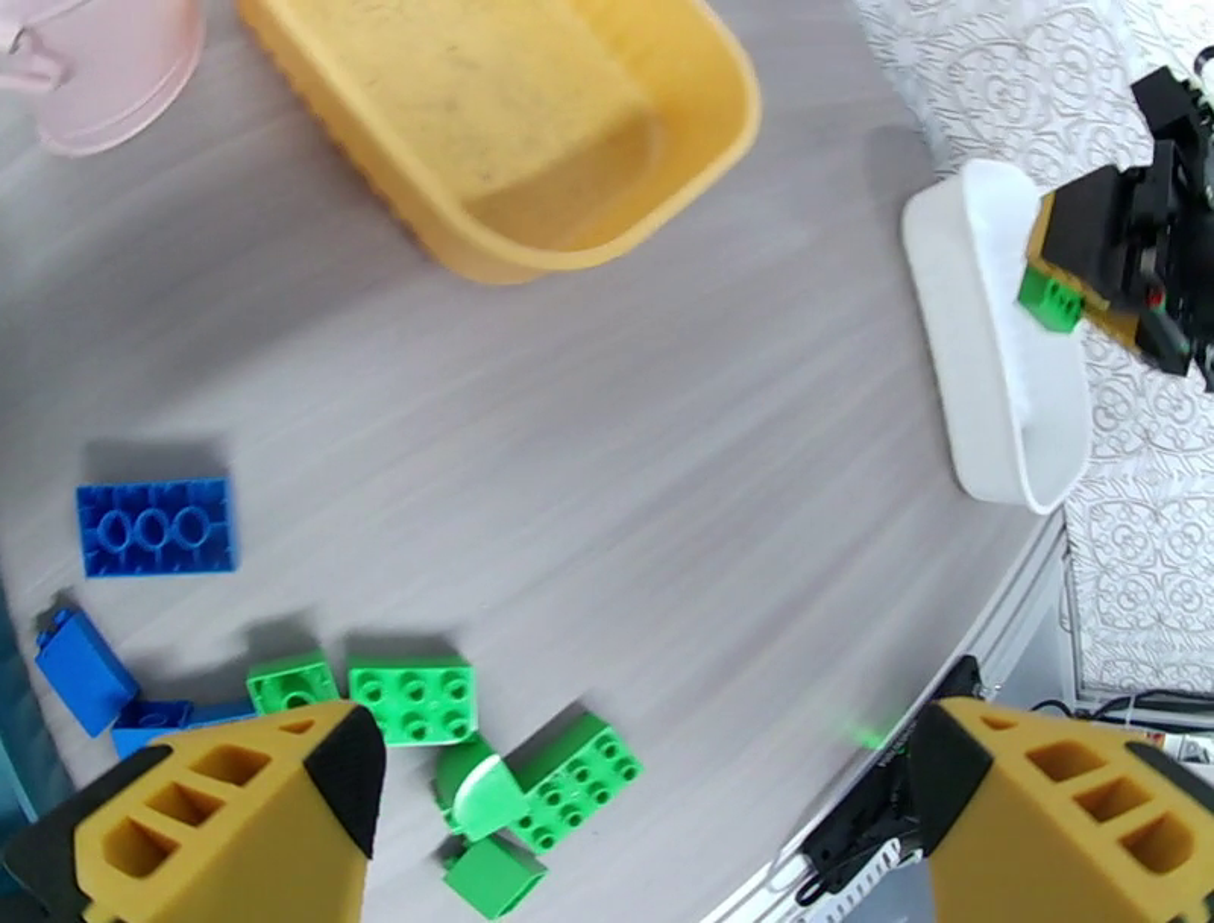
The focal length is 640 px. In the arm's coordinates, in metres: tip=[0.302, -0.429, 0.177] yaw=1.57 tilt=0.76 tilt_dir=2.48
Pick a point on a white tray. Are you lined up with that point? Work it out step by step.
White tray: at (1000, 444)
Spot straight below the gripper: (415, 610)
Gap right in the image ≈ 0.352 m
Gap up in the image ≈ 0.078 m
Image right, in the arm's axes = (cos(yaw), sin(yaw)) = (cos(1.57), sin(1.57)) = (0.001, 1.000)
Image up, in the arm's axes = (-sin(yaw), cos(yaw)) = (-1.000, 0.001)
Move = gap right × image right + gap up × image up = 0.352 × (0.001, 1.000) + 0.078 × (-1.000, 0.001) = (-0.078, 0.352) m
New position = tip + move = (0.302, -0.429) + (-0.078, 0.352) = (0.224, -0.077) m
Length of the move = √((-0.078)² + 0.352²) = 0.361 m
Lined up (within 0.02 m)? 0.361 ≥ 0.02, so no
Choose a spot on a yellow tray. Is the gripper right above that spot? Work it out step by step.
Yellow tray: at (537, 132)
Spot straight below the gripper: (415, 610)
Gap right in the image ≈ 0.041 m
Gap up in the image ≈ 0.206 m
Image right, in the arm's axes = (cos(yaw), sin(yaw)) = (cos(1.57), sin(1.57)) = (0.001, 1.000)
Image up, in the arm's axes = (-sin(yaw), cos(yaw)) = (-1.000, 0.001)
Move = gap right × image right + gap up × image up = 0.041 × (0.001, 1.000) + 0.206 × (-1.000, 0.001) = (-0.206, 0.041) m
New position = tip + move = (0.302, -0.429) + (-0.206, 0.041) = (0.096, -0.388) m
Length of the move = √((-0.206)² + 0.041²) = 0.210 m
Lined up (within 0.02 m)? 0.210 ≥ 0.02, so no
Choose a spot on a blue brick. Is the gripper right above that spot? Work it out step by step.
Blue brick: at (170, 527)
Spot straight below the gripper: (415, 610)
Gap right in the image ≈ -0.094 m
Gap up in the image ≈ 0.030 m
Image right, in the arm's axes = (cos(yaw), sin(yaw)) = (cos(1.57), sin(1.57)) = (0.001, 1.000)
Image up, in the arm's axes = (-sin(yaw), cos(yaw)) = (-1.000, 0.001)
Move = gap right × image right + gap up × image up = -0.094 × (0.001, 1.000) + 0.030 × (-1.000, 0.001) = (-0.030, -0.094) m
New position = tip + move = (0.302, -0.429) + (-0.030, -0.094) = (0.272, -0.523) m
Length of the move = √((-0.030)² + (-0.094)²) = 0.099 m
Lined up (within 0.02 m)? 0.099 ≥ 0.02, so no
